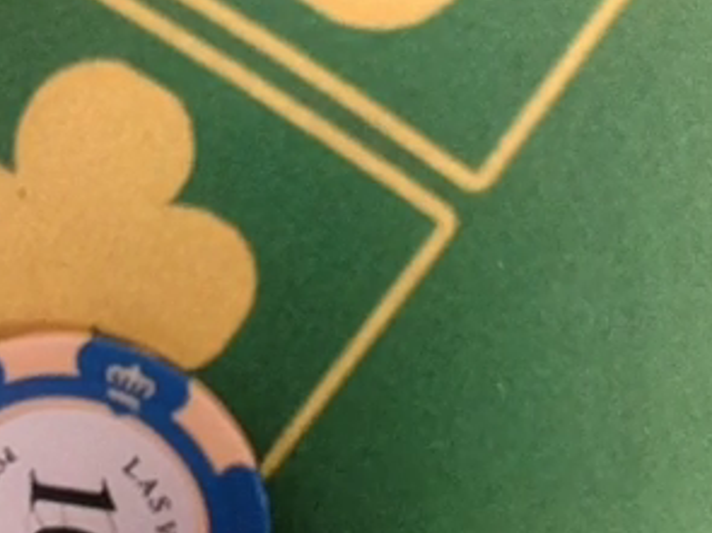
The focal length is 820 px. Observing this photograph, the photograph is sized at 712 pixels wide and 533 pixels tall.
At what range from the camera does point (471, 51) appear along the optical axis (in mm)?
71

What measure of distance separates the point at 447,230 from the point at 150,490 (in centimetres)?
3.7

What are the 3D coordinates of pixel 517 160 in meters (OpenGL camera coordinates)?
(0.015, 0.010, -0.073)

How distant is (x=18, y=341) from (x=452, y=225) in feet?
0.138

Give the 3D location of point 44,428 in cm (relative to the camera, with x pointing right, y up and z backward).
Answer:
(-3.0, -1.5, -7.3)

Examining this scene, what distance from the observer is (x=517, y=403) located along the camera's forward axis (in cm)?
8.0

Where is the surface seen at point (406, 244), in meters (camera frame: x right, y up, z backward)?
(0.005, 0.002, -0.075)

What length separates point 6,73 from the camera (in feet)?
0.227

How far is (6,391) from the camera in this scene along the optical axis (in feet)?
0.240

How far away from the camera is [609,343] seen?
7.9 centimetres

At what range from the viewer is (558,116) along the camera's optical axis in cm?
7.3

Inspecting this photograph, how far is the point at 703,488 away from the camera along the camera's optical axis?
84 mm

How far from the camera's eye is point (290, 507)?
0.269 feet

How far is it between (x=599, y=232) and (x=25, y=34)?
0.183ft

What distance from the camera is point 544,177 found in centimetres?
7.4

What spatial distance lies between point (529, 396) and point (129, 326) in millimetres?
40

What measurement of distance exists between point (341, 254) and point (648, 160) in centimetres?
3.0
